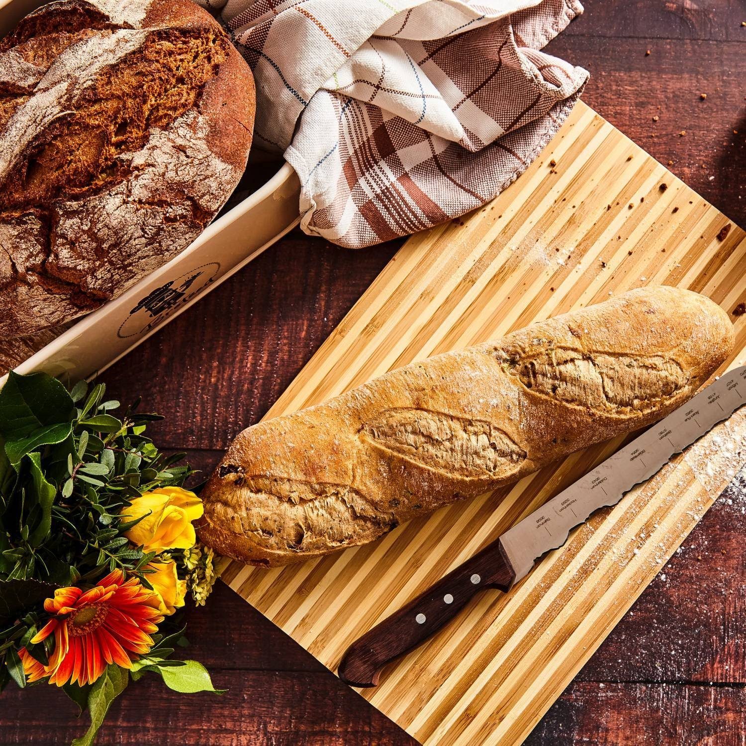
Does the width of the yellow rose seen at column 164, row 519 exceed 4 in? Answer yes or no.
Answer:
No.
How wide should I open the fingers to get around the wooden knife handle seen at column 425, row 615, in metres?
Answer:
Approx. 0.024 m.
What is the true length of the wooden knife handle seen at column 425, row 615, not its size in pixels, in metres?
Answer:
Approx. 0.135 m.
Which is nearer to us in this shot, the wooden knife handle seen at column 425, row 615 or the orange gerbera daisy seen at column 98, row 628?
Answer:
The orange gerbera daisy.
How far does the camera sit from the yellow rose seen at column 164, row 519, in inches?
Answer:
Approx. 20.5 in.
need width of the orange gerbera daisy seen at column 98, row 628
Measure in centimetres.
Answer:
Approx. 6.9 cm.
